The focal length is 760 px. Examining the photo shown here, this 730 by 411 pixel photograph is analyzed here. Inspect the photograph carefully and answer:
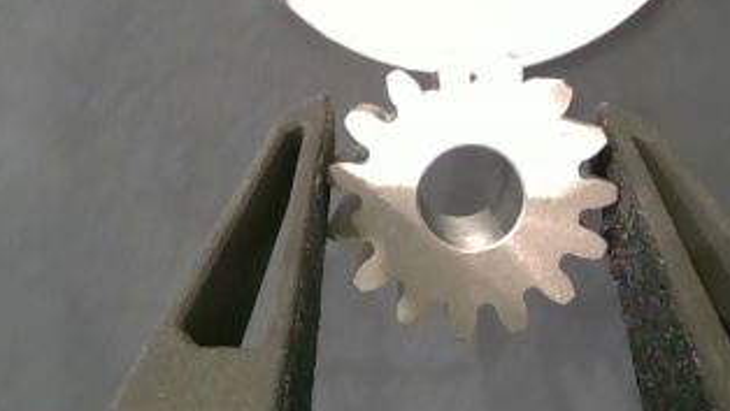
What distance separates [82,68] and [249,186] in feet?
0.44

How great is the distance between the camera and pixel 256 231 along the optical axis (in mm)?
96

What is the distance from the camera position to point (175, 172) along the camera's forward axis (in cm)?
21.4

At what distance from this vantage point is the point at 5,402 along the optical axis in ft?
0.74

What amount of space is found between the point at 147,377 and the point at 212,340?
11 millimetres

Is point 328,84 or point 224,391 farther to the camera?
point 328,84

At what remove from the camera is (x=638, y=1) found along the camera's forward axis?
0.622 feet

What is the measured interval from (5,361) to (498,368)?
0.14 m

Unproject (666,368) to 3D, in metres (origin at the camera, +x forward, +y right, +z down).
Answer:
(0.090, 0.036, 0.019)

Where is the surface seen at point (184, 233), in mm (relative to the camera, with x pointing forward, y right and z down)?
(216, -50, 7)

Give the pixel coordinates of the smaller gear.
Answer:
(473,200)

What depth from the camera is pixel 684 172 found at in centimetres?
9.8

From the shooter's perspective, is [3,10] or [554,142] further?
[3,10]

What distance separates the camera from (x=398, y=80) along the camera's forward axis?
0.11 m

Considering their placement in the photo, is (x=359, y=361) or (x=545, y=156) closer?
(x=545, y=156)

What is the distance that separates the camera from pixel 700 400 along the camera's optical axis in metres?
0.08

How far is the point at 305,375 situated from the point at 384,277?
0.03m

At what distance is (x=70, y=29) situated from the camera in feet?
0.69
